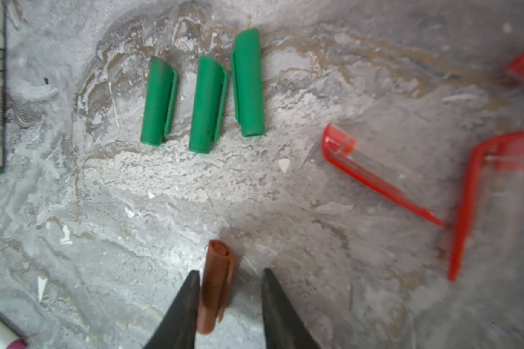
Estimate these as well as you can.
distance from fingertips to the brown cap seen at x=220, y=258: 13 mm
